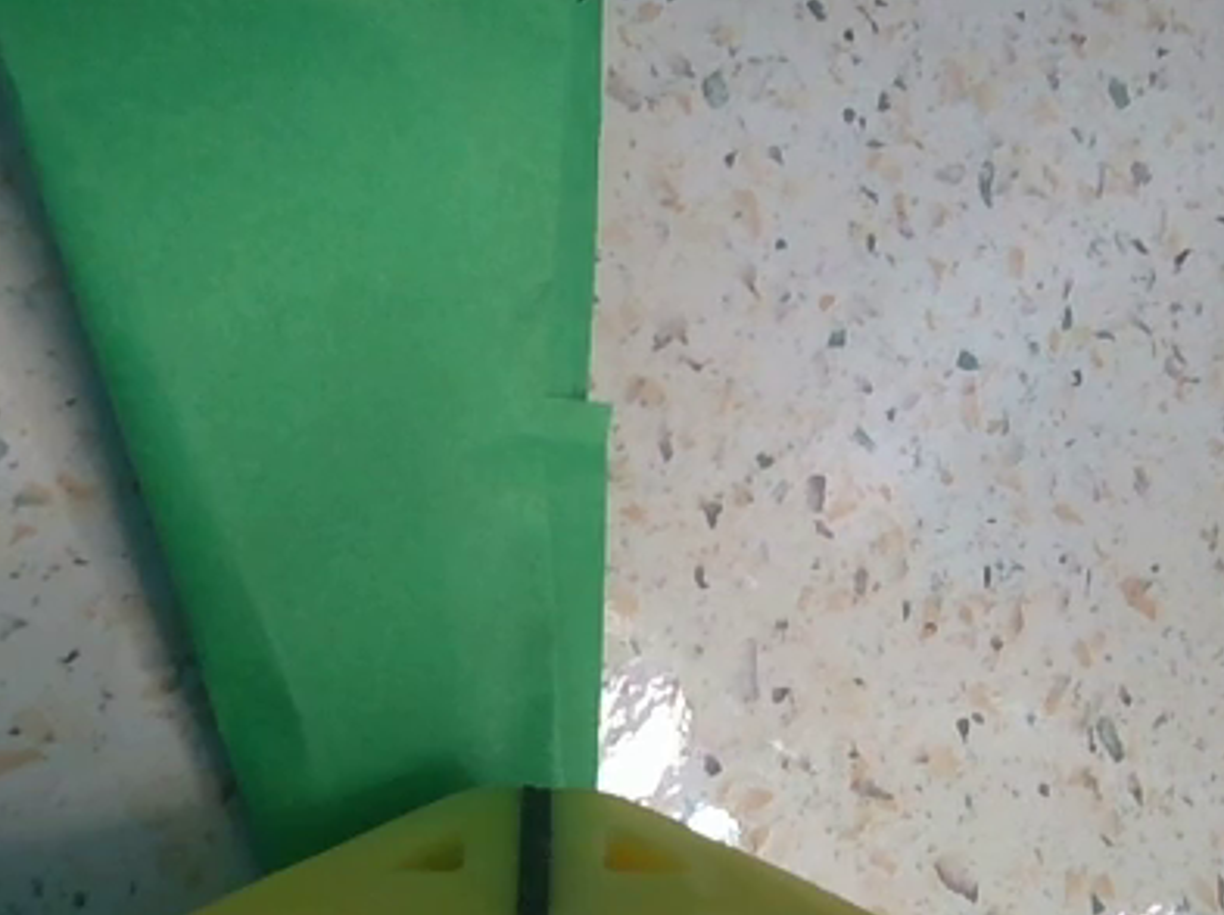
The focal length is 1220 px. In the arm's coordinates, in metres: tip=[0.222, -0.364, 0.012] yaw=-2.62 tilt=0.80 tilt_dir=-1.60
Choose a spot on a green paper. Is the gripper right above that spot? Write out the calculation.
Green paper: at (331, 234)
Going straight down, the gripper lands at: (511, 856)
Gap right in the image ≈ -0.018 m
Gap up in the image ≈ 0.047 m
Image right, in the arm's axes = (cos(yaw), sin(yaw)) = (cos(-2.62), sin(-2.62)) = (-0.867, -0.498)
Image up, in the arm's axes = (-sin(yaw), cos(yaw)) = (0.498, -0.867)
Move = gap right × image right + gap up × image up = -0.018 × (-0.867, -0.498) + 0.047 × (0.498, -0.867) = (0.039, -0.032) m
Goal = tip + move = (0.222, -0.364) + (0.039, -0.032) = (0.261, -0.396) m
Length of the move = √(0.039² + (-0.032)²) = 0.050 m
Lined up (within 0.02 m)? 0.050 ≥ 0.02, so no
